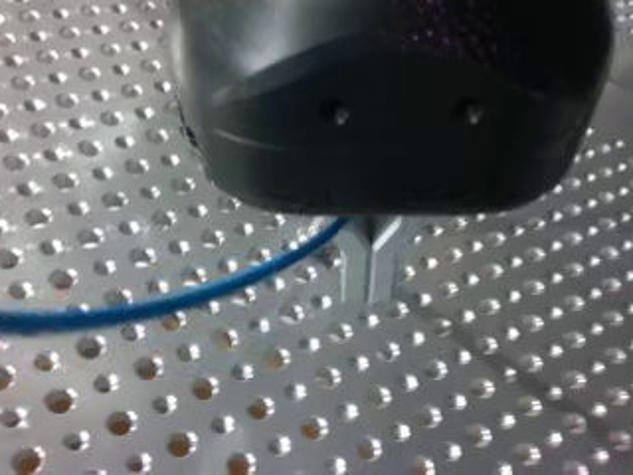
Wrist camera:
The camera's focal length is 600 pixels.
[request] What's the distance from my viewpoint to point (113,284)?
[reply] 21.8 cm
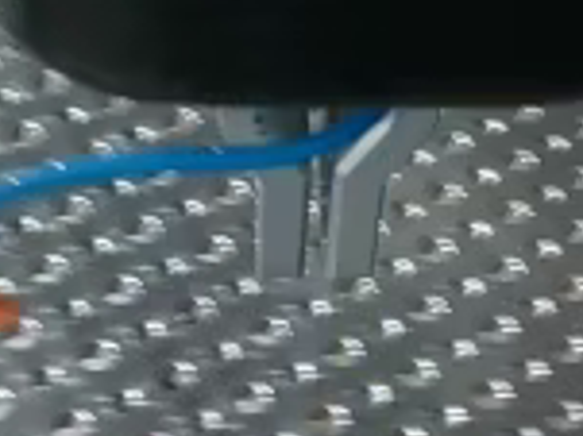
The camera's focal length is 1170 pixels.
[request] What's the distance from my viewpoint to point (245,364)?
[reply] 29.8 cm
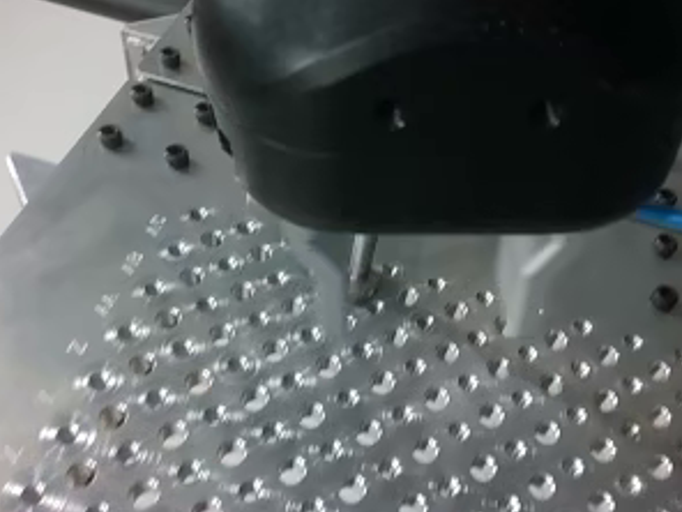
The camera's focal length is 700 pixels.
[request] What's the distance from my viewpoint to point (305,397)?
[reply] 24.1 cm
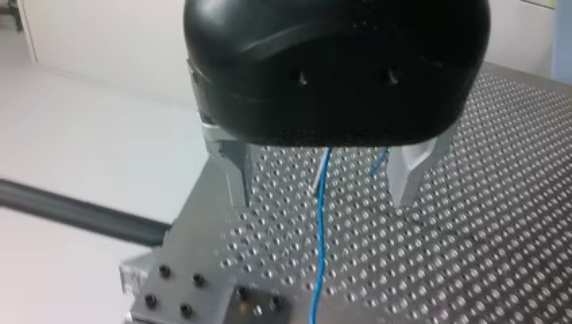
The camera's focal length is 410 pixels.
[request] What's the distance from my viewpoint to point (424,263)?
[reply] 43.5 cm
